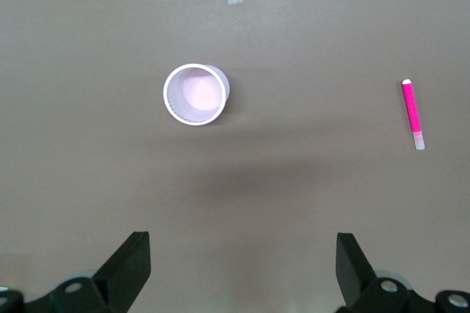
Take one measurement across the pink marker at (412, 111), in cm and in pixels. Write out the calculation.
Physical span ≈ 13.4 cm
Opposite edges: (406, 79), (420, 149)
Apparent span = √((420 − 406)² + (149 − 79)²) = 71 px
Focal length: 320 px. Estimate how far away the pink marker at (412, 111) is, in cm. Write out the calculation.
Depth = focal length × physical span ÷ apparent span = 320 × 13.4 ÷ 71 = 60.4 cm
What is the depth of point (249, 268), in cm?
62.4
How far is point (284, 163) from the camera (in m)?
0.582
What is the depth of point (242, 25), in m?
0.531
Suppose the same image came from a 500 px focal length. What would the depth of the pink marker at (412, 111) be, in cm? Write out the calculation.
Depth = focal length × physical span ÷ apparent span = 500 × 13.4 ÷ 71 = 94.4 cm
